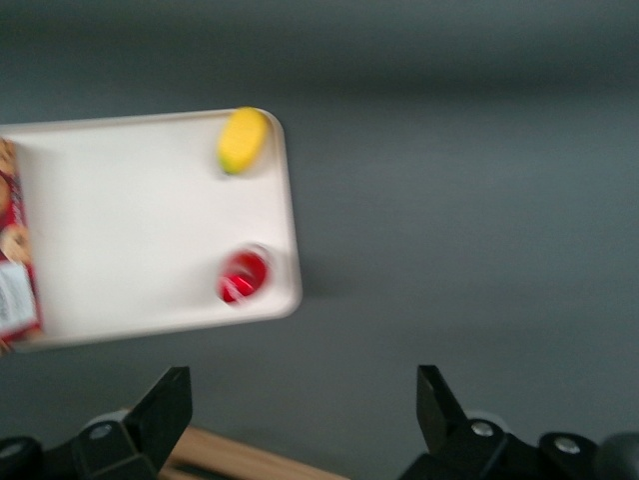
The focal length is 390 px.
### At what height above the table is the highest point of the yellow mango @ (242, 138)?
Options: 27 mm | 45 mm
45 mm

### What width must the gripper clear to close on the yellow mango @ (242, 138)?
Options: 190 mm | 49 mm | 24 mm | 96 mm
49 mm

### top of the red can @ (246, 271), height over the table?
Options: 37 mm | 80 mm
80 mm

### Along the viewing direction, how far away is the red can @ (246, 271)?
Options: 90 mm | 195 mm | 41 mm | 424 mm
424 mm

